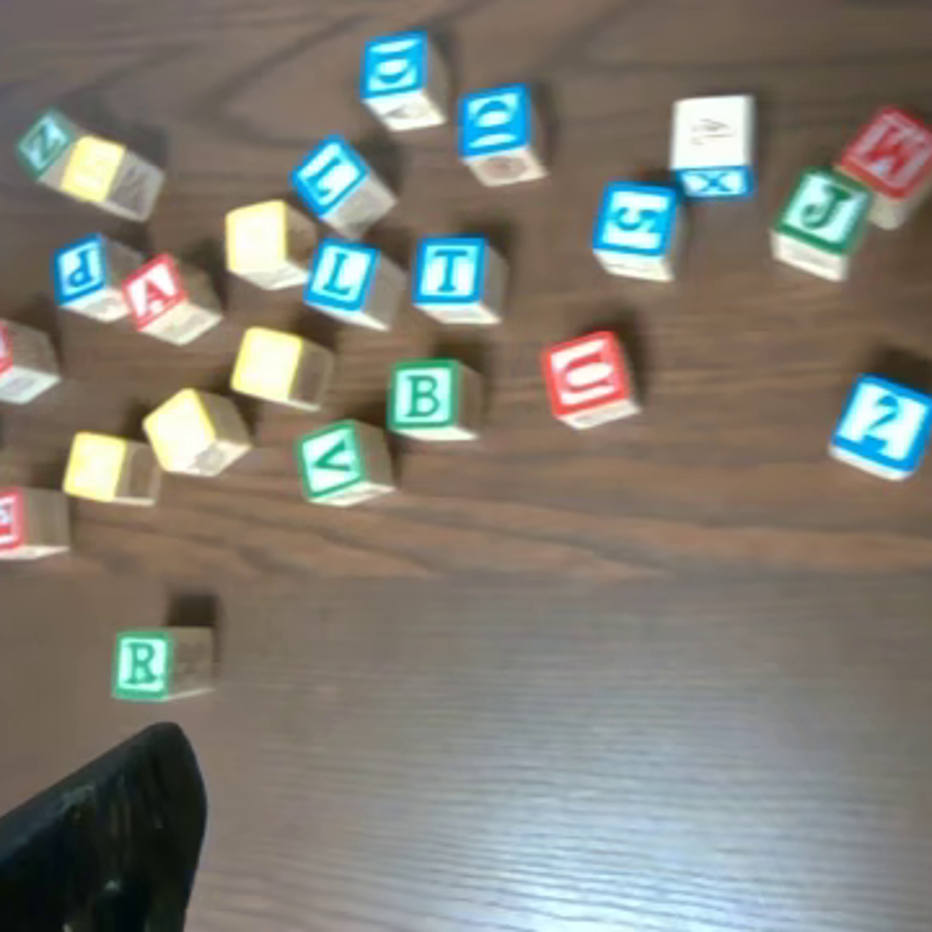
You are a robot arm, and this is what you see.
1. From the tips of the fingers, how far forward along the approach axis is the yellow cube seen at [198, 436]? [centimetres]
28.4
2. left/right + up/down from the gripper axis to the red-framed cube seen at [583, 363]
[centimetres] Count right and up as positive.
-0.2, -3.5
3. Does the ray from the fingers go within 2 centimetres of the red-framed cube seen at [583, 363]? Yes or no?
No.
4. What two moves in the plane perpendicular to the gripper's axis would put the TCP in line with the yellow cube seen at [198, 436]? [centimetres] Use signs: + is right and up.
-18.0, -7.9
